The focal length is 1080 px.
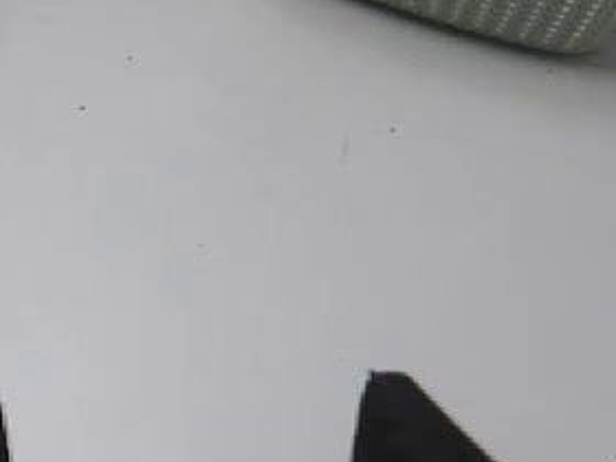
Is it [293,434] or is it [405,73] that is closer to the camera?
[293,434]

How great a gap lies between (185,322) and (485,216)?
129 mm

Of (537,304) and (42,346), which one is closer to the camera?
(42,346)

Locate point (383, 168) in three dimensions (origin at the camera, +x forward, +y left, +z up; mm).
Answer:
(441, -30, 25)

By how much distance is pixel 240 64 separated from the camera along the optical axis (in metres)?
0.464

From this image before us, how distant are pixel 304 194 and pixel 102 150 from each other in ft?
0.270

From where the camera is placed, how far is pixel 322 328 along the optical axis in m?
0.390

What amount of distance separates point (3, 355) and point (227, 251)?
9.2 cm

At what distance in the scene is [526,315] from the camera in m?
0.407

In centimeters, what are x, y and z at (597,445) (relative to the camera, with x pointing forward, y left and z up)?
(37.9, -9.7, -7.3)

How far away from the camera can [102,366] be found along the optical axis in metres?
0.367

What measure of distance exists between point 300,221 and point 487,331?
3.17 inches

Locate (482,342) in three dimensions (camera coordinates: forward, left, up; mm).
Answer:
(397, -62, -40)

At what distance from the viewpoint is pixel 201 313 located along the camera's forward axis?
386mm

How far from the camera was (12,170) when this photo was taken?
1.350ft

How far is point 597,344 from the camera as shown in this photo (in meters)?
0.404

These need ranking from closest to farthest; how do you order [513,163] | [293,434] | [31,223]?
[293,434], [31,223], [513,163]

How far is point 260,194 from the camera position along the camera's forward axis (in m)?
0.423

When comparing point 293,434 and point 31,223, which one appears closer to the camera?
point 293,434

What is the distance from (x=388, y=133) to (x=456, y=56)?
0.197ft

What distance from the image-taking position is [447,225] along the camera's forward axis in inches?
16.82

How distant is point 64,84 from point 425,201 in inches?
6.11

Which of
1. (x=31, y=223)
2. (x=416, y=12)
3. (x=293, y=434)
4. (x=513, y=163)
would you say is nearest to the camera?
(x=293, y=434)
